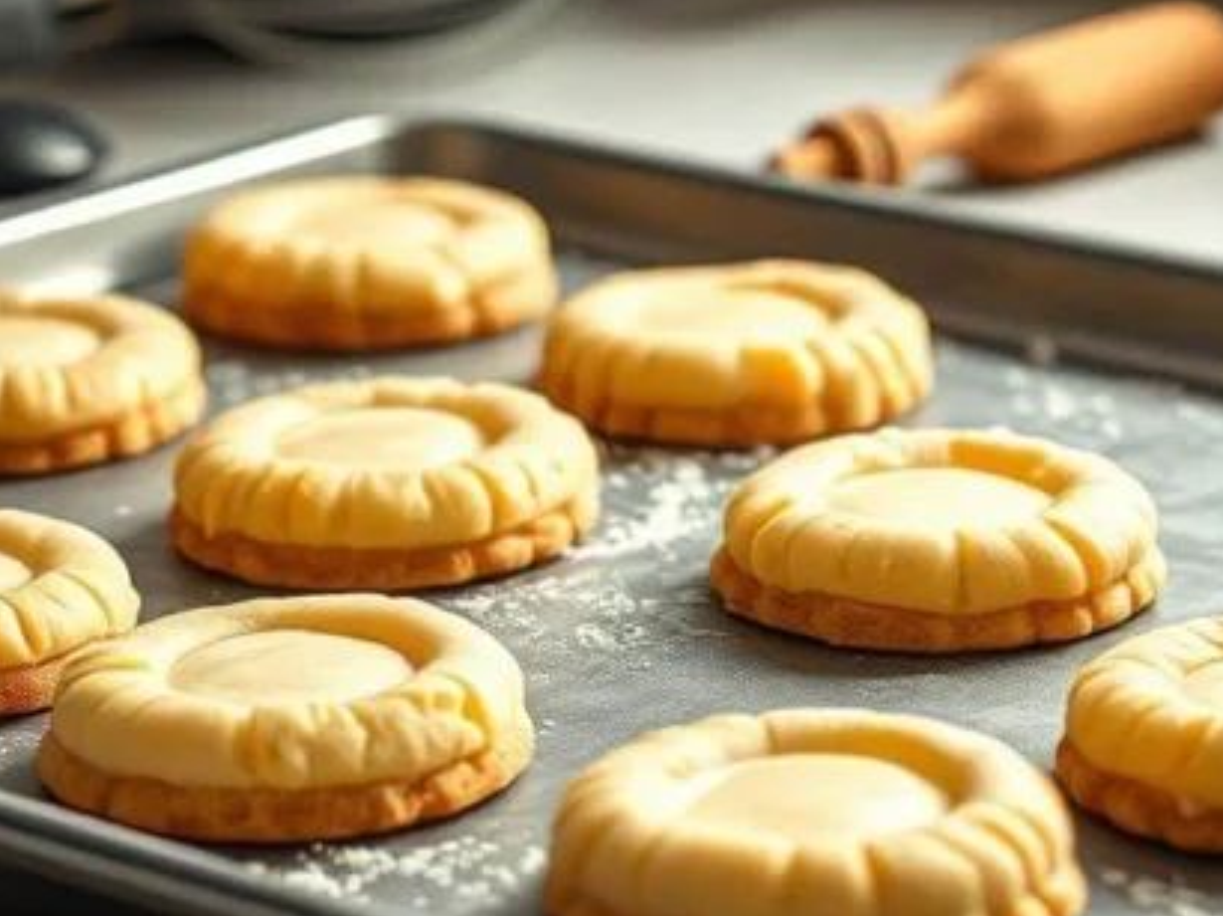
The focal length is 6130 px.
Distance of the round cookie dough @ (812, 857) from the lens, in cm? -> 96.7
